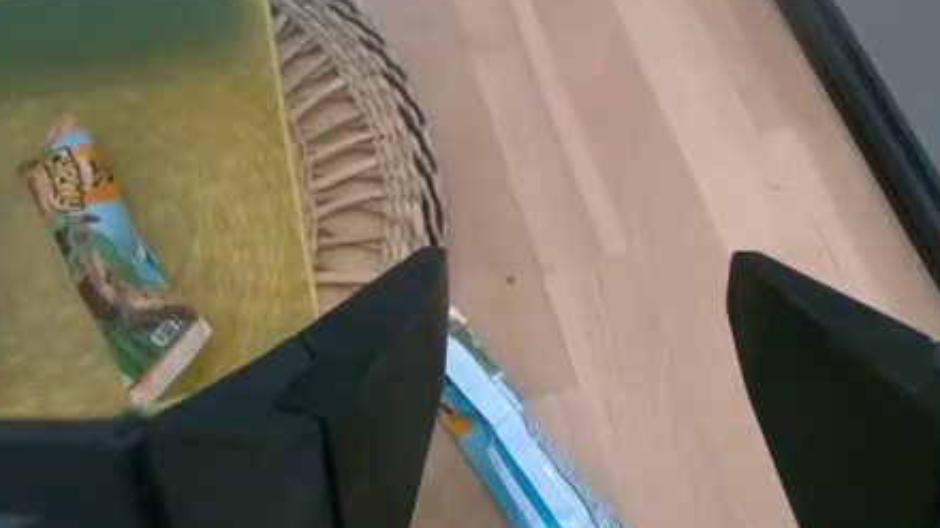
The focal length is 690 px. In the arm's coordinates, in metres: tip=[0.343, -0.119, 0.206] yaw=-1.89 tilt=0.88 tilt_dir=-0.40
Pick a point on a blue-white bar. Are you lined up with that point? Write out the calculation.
Blue-white bar: pixel (522, 447)
Spot straight below the gripper: (504, 464)
Offset right in the image ≈ 0.007 m
Offset up in the image ≈ 0.007 m
Image right, in the arm's axes = (cos(yaw), sin(yaw)) = (cos(-1.89), sin(-1.89)) = (-0.314, -0.949)
Image up, in the arm's axes = (-sin(yaw), cos(yaw)) = (0.949, -0.314)
Move = offset right × image right + offset up × image up = 0.007 × (-0.314, -0.949) + 0.007 × (0.949, -0.314) = (0.004, -0.009) m
New position = tip + move = (0.343, -0.119) + (0.004, -0.009) = (0.347, -0.128) m
Distance to move = √(0.004² + (-0.009)²) = 0.010 m
Lined up (within 0.02 m)? 0.010 < 0.02, so yes
